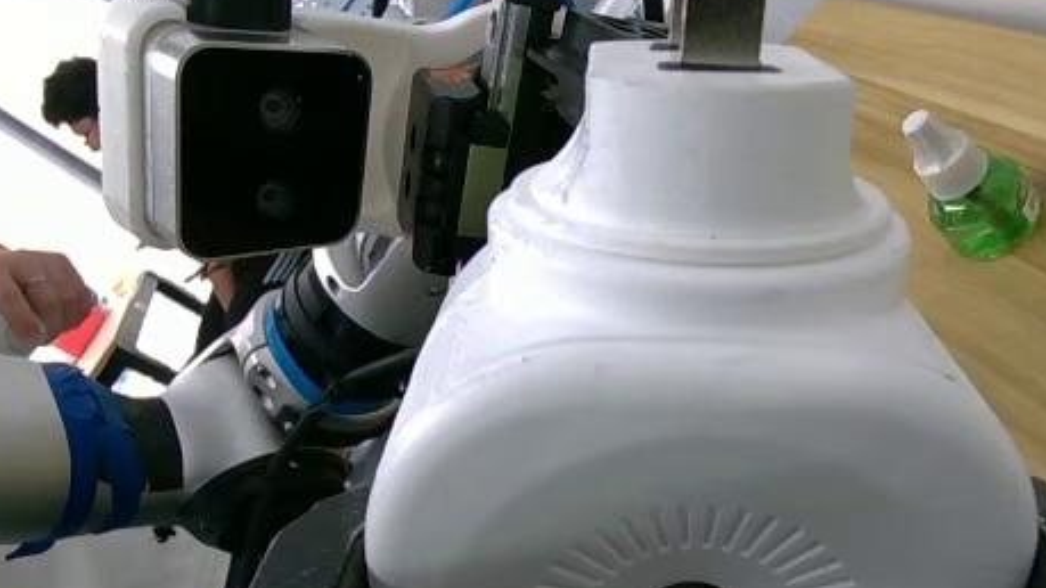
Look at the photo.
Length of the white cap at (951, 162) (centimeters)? around 4.3 cm
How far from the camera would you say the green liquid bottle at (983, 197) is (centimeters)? around 39.3 cm
